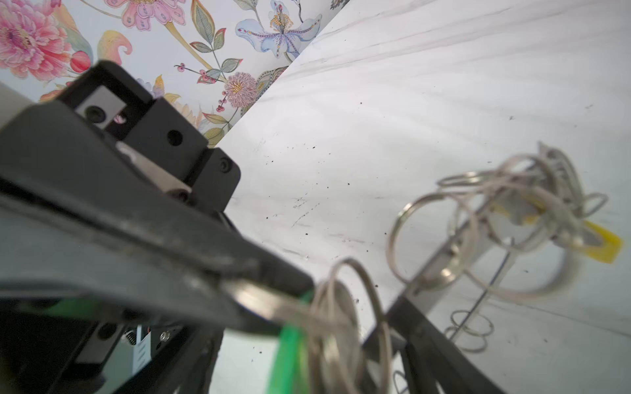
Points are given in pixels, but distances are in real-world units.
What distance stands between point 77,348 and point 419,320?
119mm

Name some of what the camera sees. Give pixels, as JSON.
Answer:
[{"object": "yellow tag", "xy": [604, 247]}]

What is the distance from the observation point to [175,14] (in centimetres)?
46.9

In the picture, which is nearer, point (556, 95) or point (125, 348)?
point (556, 95)

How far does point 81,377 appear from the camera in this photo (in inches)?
3.11

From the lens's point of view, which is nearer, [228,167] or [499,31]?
[228,167]

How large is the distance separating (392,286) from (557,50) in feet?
0.937

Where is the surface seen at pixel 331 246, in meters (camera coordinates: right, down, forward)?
(0.028, 0.066, 0.256)

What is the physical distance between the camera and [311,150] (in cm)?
36.0

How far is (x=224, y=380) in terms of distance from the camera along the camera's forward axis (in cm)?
24.4

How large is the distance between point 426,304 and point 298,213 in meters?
0.218

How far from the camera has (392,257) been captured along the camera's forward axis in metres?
0.214

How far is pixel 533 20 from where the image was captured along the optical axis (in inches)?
10.31

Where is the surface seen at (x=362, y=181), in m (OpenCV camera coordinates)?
(0.070, -0.006, 0.279)

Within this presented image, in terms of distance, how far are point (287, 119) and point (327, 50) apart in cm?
19.5

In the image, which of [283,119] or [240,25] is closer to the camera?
[283,119]

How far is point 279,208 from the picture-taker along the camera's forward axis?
33.2cm

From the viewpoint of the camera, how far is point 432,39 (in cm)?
33.9
